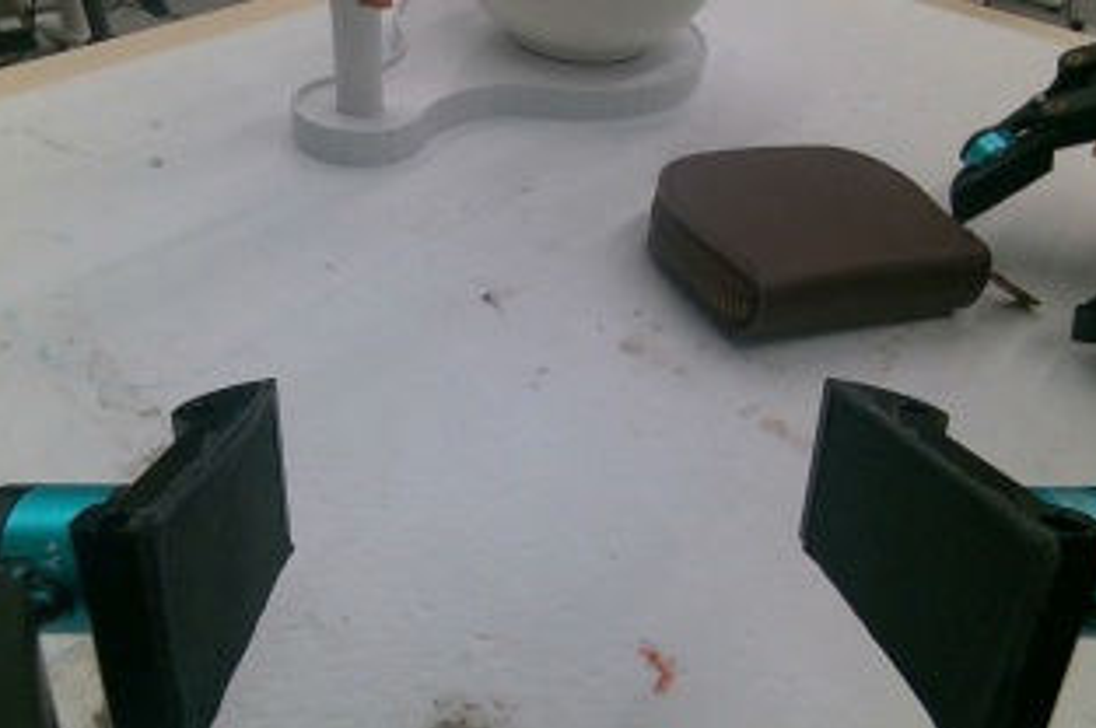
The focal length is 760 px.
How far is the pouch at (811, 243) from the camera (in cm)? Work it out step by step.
Physical span ~ 11.5 cm
Endpoints: (649, 243), (982, 243)
Apparent span = 982 - 649 = 333 px
Distance from the camera = focal length * physical span / apparent span = 760 * 11.5 / 333 = 26.2 cm
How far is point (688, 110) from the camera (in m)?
0.39
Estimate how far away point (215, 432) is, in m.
0.09
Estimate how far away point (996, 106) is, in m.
0.43
